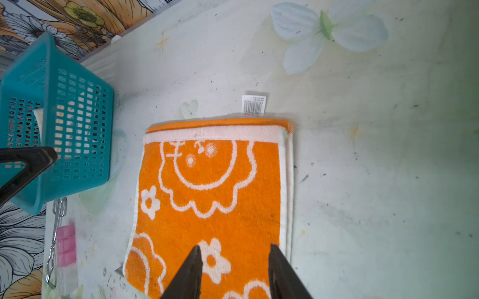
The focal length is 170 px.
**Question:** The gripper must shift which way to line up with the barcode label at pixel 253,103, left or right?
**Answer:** right

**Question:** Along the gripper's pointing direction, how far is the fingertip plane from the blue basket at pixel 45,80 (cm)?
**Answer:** 20.8cm

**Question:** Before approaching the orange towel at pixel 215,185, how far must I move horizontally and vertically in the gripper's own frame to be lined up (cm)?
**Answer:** 2.3cm left, then 3.9cm down

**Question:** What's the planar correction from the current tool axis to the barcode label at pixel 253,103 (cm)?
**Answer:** 2.4cm right, then 5.2cm up

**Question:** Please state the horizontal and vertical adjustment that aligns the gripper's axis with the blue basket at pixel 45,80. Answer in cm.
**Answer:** 27.3cm left, then 7.3cm up

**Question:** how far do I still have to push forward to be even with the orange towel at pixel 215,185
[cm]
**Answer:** 11.7cm

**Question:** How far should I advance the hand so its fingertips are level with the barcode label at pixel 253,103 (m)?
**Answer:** 0.144m

